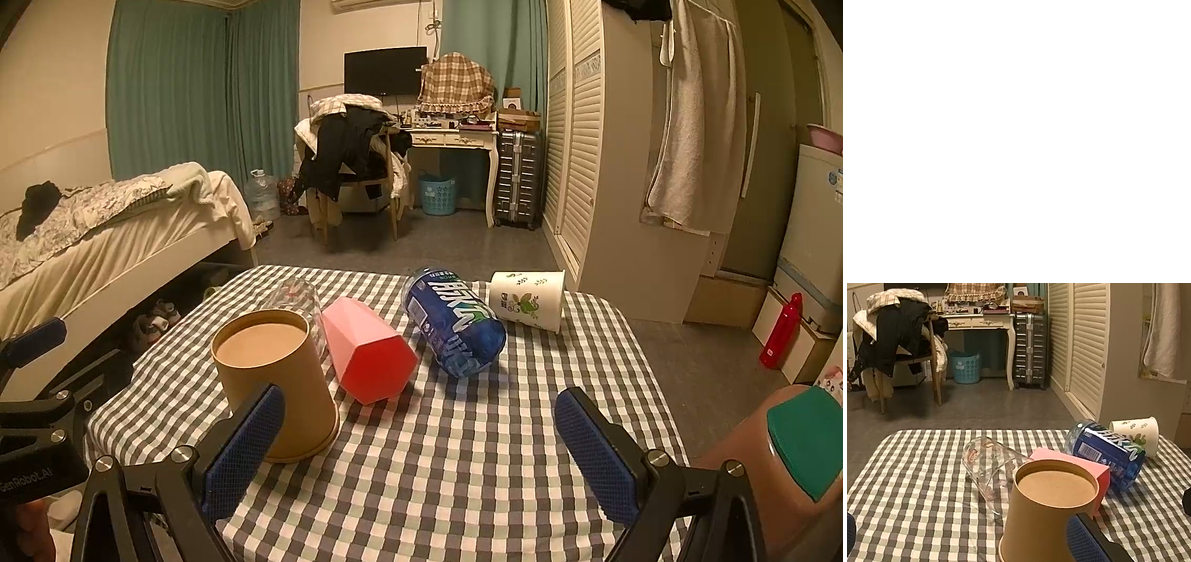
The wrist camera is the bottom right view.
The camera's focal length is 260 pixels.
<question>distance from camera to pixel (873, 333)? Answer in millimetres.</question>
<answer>1443</answer>
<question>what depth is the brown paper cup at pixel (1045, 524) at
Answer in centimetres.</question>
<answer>19</answer>
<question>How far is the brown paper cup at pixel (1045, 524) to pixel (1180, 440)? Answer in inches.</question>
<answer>69</answer>
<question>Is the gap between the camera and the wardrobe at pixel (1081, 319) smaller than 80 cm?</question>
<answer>No</answer>
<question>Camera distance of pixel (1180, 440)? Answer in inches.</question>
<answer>61</answer>
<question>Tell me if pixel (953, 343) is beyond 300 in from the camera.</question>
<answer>No</answer>
